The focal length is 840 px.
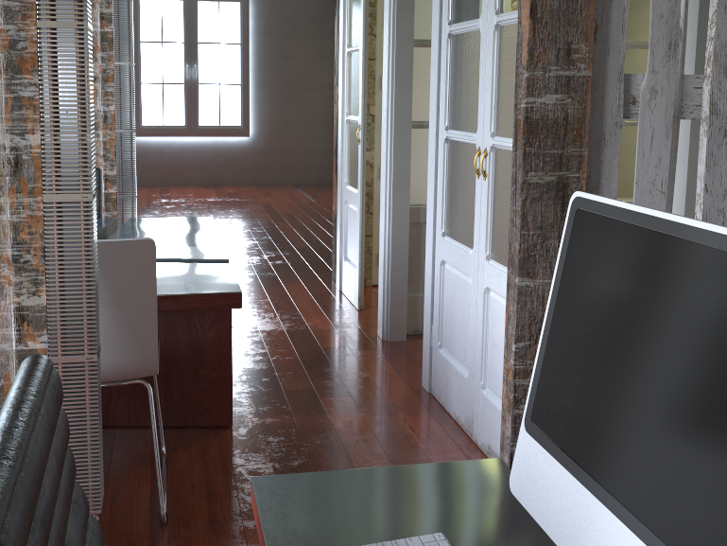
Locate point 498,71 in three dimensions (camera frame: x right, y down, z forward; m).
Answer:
(0.48, -0.72, 2.96)

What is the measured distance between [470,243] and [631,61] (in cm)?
469

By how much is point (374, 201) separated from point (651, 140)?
3543 millimetres

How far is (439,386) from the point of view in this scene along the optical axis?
371 cm

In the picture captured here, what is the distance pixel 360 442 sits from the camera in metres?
3.30

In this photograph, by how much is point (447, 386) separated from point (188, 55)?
8.60 m

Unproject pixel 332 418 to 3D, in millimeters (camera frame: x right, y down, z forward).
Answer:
(-131, 599, 3517)

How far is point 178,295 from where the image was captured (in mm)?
2806

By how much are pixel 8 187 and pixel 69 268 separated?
24 cm

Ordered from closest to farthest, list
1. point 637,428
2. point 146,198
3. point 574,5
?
point 637,428 → point 574,5 → point 146,198

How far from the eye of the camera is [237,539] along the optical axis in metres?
2.58

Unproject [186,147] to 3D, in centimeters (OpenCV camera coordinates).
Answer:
(-245, -174, 1140)

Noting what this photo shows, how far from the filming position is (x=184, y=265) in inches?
128

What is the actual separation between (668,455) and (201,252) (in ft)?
9.32

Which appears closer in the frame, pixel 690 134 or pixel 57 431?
pixel 57 431

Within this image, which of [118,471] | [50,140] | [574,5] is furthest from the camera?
[118,471]

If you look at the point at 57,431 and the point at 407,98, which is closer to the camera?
the point at 57,431

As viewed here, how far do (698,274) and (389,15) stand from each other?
3.64 metres

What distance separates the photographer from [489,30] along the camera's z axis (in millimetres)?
2985

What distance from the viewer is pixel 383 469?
1395mm

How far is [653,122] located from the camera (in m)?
2.22

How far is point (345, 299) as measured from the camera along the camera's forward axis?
5.46 meters

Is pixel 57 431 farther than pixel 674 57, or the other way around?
pixel 674 57
